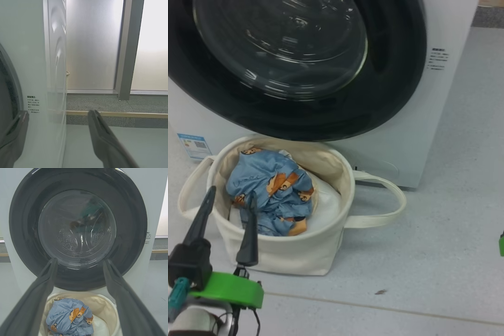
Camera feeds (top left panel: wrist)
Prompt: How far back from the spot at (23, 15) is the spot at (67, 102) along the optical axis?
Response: Roughly 0.817 m

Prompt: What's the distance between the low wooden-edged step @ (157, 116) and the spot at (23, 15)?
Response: Roughly 1.040 m

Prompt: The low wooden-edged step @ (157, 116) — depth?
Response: Roughly 1.067 m

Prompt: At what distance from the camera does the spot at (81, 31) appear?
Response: Roughly 1.161 m

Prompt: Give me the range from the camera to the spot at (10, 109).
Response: Roughly 0.311 m

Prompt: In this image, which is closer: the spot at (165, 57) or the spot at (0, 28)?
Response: The spot at (0, 28)

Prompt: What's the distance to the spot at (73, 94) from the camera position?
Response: Roughly 1.236 m

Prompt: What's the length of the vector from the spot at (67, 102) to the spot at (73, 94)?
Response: Roughly 0.141 m

